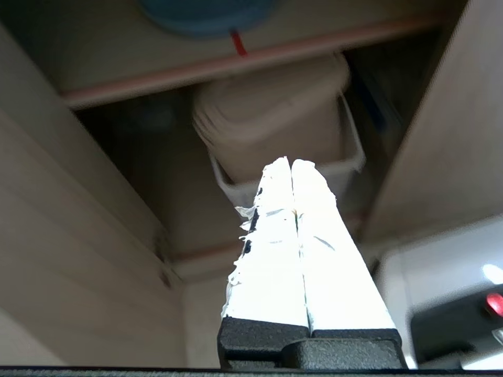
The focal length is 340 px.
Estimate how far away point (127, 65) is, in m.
0.41
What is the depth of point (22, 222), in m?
0.27
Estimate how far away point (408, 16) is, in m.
0.42
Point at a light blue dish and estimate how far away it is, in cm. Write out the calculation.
Location: (197, 19)
Edges: (151, 18), (263, 18)
Apparent span = 263 - 151 = 112 px
Real span ≈ 14.2 cm
Depth = focal length × real span / apparent span = 340 × 14.2 / 112 = 43.1 cm
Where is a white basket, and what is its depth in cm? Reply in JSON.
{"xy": [337, 170], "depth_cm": 57.7}
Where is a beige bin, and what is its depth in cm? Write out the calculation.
Location: (267, 115)
Edges: (201, 138), (337, 106)
Apparent span = √((337 - 201)² + (138 - 106)²) = 140 px
Real span ≈ 21.6 cm
Depth = focal length × real span / apparent span = 340 × 21.6 / 140 = 52.5 cm
